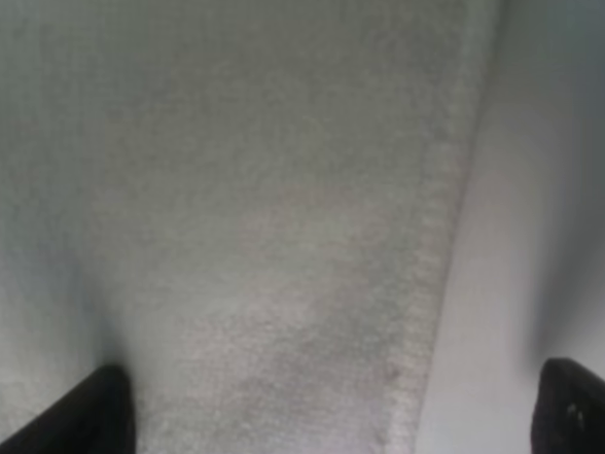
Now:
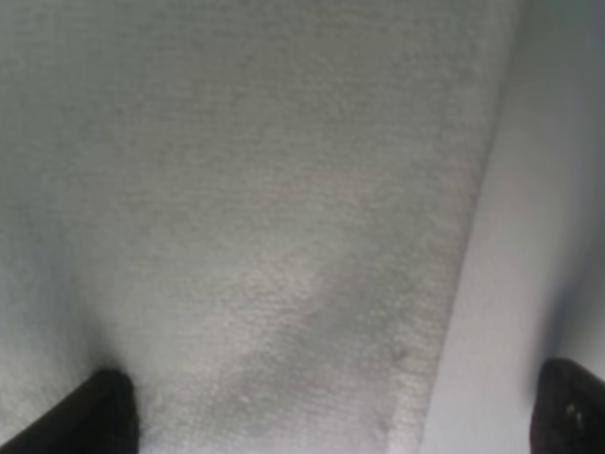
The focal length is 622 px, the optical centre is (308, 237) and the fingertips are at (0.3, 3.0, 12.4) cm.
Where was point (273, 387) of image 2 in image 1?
[273, 413]
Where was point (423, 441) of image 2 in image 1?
[416, 450]
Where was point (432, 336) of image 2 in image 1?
[421, 356]
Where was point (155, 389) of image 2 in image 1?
[162, 413]
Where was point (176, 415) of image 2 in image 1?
[181, 440]
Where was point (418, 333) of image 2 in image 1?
[407, 354]
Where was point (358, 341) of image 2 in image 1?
[354, 365]
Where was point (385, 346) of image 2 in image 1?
[379, 368]
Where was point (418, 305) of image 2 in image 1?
[407, 329]
